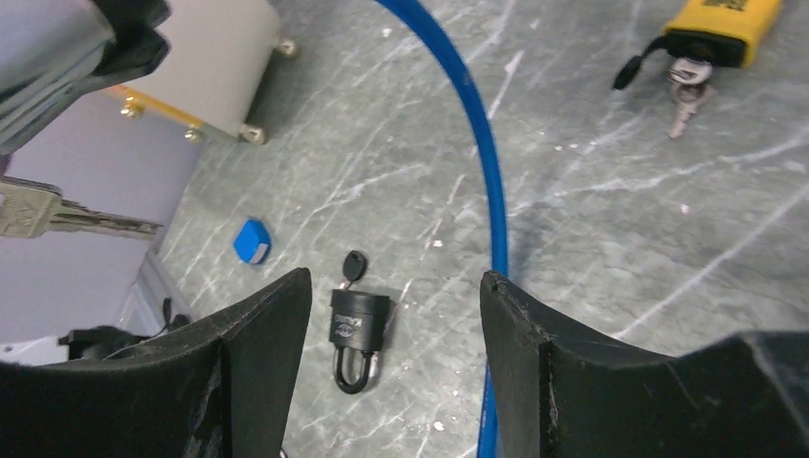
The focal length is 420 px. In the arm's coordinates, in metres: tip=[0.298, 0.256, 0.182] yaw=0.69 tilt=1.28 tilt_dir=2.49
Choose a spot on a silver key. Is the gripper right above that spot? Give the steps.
Silver key: at (689, 95)
Going straight down, the gripper lands at: (560, 320)
Offset right in the picture ≈ 0.100 m
Offset up in the picture ≈ 0.132 m
Picture right, in the arm's axes = (cos(yaw), sin(yaw)) = (cos(0.69), sin(0.69)) = (0.771, 0.637)
Picture up, in the arm's axes = (-sin(yaw), cos(yaw)) = (-0.637, 0.771)
Move = offset right · picture right + offset up · picture up = 0.100 · (0.771, 0.637) + 0.132 · (-0.637, 0.771) = (-0.007, 0.165) m
Target = tip + move = (0.298, 0.256) + (-0.007, 0.165) = (0.291, 0.421) m
Length of the move = √((-0.007)² + 0.165²) = 0.165 m
Lined up (within 0.02 m)? 0.165 ≥ 0.02, so no
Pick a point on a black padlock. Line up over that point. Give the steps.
Black padlock: at (361, 309)
Going straight down, the gripper lands at: (560, 320)
Offset right in the picture ≈ -0.158 m
Offset up in the picture ≈ 0.018 m
Picture right, in the arm's axes = (cos(yaw), sin(yaw)) = (cos(0.69), sin(0.69)) = (0.771, 0.637)
Picture up, in the arm's axes = (-sin(yaw), cos(yaw)) = (-0.637, 0.771)
Move = offset right · picture right + offset up · picture up = -0.158 · (0.771, 0.637) + 0.018 · (-0.637, 0.771) = (-0.133, -0.087) m
Target = tip + move = (0.298, 0.256) + (-0.133, -0.087) = (0.165, 0.169) m
Length of the move = √((-0.133)² + (-0.087)²) = 0.159 m
Lined up to begin with (within 0.02 m)? 0.159 ≥ 0.02, so no
